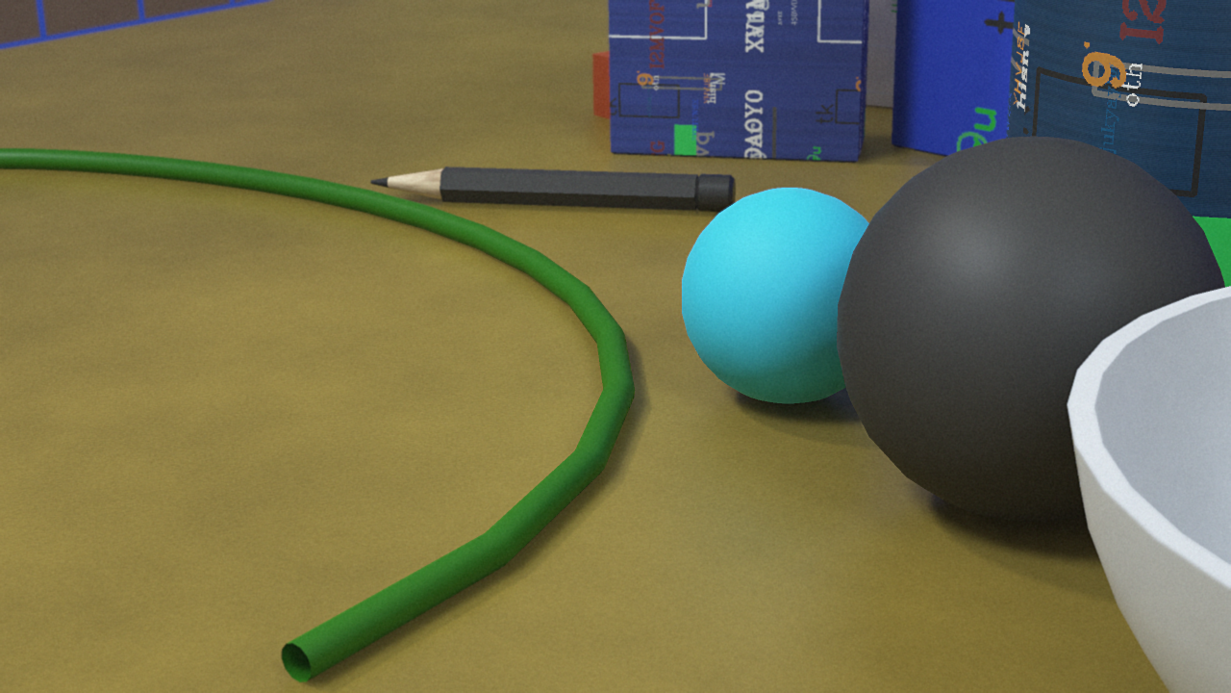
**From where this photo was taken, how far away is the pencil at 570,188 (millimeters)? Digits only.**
462

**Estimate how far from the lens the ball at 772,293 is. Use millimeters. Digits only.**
318

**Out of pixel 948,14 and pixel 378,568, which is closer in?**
pixel 378,568

